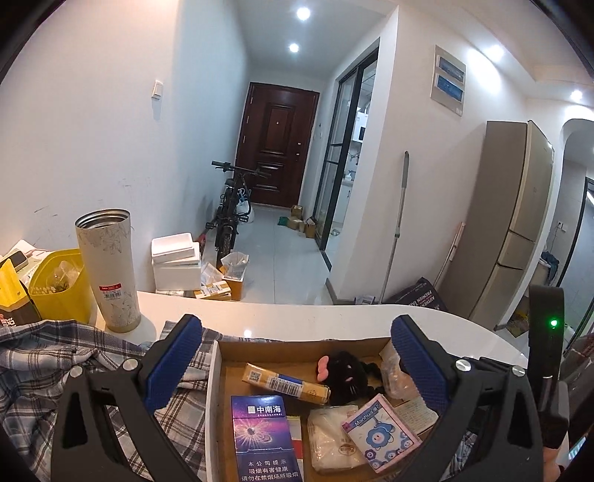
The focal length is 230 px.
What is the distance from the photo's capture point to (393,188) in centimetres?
132.9

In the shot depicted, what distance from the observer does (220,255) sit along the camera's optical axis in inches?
68.47

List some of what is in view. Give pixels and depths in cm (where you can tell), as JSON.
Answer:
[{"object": "black plush toy", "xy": [347, 374], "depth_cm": 22.8}, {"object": "yellow bin", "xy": [61, 285]}, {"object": "plaid shirt", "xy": [45, 356]}, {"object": "cardboard box", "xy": [297, 346], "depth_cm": 26.2}, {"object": "tall patterned tumbler", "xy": [107, 274], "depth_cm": 20.8}, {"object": "gold packet", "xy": [286, 382], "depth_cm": 19.5}]

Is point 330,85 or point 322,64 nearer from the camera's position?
point 322,64

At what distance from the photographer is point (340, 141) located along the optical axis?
2299 mm

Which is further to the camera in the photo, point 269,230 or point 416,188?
point 269,230

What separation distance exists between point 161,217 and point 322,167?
2244 millimetres

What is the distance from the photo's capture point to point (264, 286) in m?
1.782

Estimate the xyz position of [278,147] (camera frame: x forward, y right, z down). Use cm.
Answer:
(362.2, -31.6, -175.5)

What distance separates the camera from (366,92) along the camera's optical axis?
192.4 centimetres

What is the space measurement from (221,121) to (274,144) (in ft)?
5.183

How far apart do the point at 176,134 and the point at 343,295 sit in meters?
1.603

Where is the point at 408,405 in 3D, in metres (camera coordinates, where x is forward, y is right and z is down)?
(0.179, 0.119, 0.164)

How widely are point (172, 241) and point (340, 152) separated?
187.3cm

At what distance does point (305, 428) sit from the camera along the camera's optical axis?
0.625 ft

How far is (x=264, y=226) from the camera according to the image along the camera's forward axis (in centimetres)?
302.2

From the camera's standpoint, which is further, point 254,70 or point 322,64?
point 254,70

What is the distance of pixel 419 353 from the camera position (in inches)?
3.08
